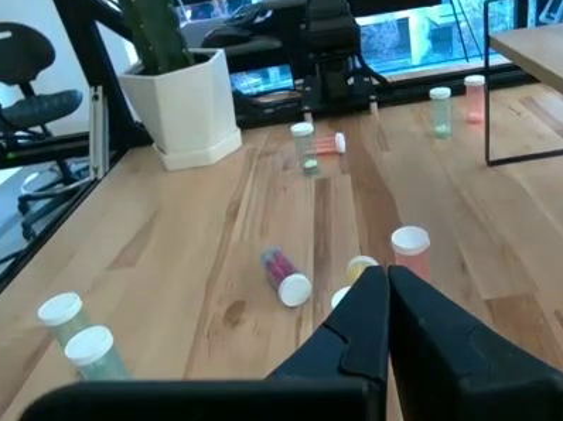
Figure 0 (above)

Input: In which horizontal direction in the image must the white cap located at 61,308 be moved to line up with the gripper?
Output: Right
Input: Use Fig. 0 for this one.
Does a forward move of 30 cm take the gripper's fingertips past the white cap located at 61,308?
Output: Yes
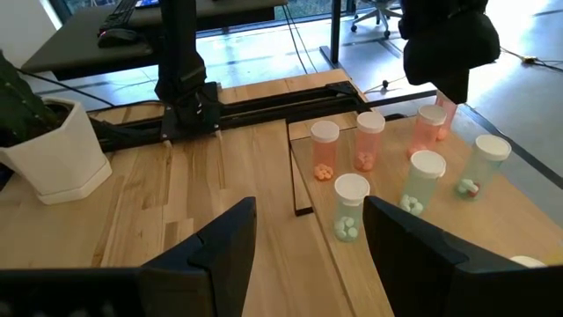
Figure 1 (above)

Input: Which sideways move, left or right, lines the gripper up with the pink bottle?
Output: Right
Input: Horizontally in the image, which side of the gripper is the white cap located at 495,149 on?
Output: Right
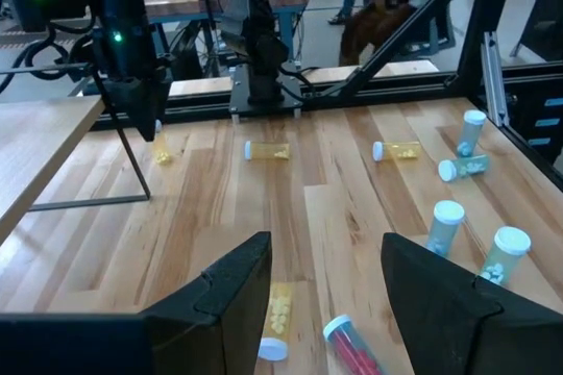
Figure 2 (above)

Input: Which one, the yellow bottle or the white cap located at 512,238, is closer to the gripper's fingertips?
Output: The white cap
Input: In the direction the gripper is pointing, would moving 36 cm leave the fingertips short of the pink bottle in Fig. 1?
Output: No
